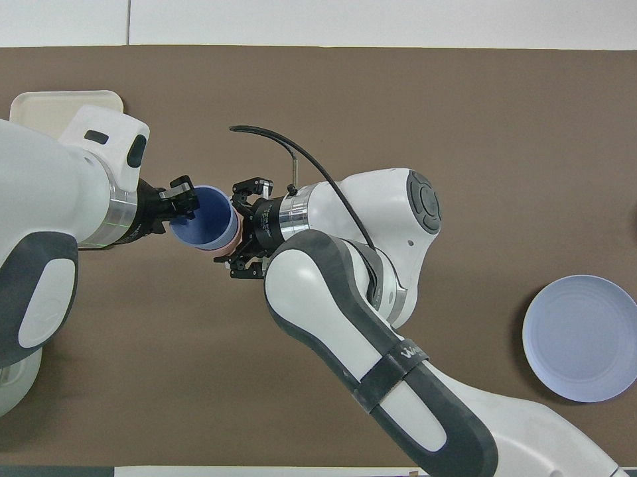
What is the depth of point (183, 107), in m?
0.888
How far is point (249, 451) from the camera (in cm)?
81.4
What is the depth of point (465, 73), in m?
0.893
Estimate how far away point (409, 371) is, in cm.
34.6
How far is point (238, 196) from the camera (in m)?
0.657
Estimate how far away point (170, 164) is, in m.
0.877
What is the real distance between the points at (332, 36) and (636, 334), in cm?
79.7
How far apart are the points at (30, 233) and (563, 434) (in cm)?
41.5
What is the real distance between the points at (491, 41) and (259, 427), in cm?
86.6
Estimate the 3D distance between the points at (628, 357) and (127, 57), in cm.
109.6
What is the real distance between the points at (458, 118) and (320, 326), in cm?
64.5
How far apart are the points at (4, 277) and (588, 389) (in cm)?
89.8
